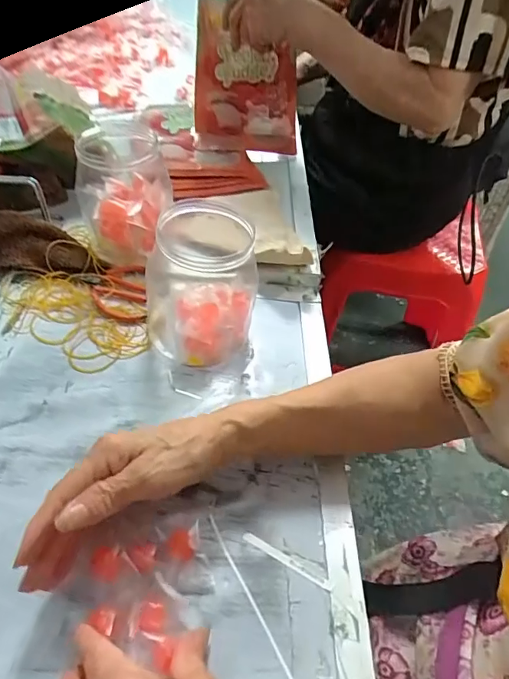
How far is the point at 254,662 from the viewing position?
30.7cm

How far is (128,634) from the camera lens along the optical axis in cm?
29.4

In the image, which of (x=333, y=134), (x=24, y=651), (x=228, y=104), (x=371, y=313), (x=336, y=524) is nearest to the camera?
(x=24, y=651)

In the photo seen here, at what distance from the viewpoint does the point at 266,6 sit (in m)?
0.552

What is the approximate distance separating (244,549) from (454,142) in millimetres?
640

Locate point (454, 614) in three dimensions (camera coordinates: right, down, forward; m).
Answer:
(0.143, 0.197, 0.335)

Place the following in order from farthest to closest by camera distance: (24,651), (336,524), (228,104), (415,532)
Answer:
(415,532), (228,104), (336,524), (24,651)

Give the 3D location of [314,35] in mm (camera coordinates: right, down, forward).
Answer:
(71, -357, 549)

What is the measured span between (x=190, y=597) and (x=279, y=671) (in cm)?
7.4

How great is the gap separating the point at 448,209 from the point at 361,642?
76.9 cm

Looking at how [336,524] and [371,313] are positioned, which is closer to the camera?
[336,524]

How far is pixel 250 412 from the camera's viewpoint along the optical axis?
35.0 centimetres

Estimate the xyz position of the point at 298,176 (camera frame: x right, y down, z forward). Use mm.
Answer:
(65, -240, 688)

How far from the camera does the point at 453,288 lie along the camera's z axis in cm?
85.8

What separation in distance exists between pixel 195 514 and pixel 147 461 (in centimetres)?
7.9

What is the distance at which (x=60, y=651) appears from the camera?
0.994 feet

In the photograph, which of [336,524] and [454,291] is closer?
[336,524]

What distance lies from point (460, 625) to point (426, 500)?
2.503 ft

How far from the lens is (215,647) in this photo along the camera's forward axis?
0.310 meters

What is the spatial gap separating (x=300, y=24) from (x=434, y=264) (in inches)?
18.63

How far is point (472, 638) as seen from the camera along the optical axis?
31.1cm

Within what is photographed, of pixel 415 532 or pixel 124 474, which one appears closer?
pixel 124 474

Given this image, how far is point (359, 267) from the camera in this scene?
834 millimetres
